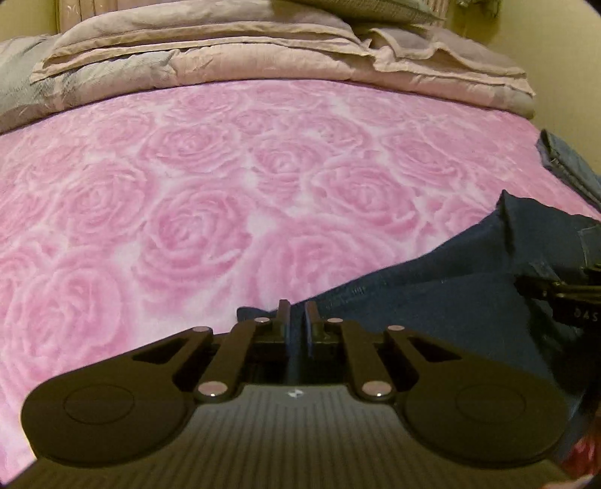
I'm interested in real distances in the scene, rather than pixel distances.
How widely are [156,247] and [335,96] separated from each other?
1.349 feet

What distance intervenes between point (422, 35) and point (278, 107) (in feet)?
1.535

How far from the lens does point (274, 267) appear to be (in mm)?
192

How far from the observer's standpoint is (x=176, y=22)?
1.280 feet

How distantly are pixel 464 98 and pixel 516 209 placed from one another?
0.563m

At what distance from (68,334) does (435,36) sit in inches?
33.32

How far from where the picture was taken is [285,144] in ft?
1.039

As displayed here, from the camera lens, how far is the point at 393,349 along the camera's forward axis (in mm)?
80

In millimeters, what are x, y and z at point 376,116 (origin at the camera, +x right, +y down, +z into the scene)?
(132, -201, 411)

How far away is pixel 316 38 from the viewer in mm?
462

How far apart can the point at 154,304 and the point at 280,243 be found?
100 mm

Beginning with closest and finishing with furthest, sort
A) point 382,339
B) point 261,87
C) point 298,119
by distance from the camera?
1. point 382,339
2. point 298,119
3. point 261,87

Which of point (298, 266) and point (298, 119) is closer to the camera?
point (298, 266)

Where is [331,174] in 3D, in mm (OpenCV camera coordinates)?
(38, -67, 279)

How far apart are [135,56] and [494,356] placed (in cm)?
66.9

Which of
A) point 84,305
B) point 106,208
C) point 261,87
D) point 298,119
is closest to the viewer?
point 84,305

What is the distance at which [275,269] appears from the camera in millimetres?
191

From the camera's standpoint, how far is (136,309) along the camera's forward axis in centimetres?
15.5

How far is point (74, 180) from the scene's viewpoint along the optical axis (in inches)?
9.50

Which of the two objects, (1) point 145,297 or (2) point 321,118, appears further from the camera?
(2) point 321,118

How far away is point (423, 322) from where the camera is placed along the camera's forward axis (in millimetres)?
146

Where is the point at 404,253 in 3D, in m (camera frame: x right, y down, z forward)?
(0.087, 0.010, 0.210)

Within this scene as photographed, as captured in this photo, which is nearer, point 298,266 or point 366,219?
point 298,266
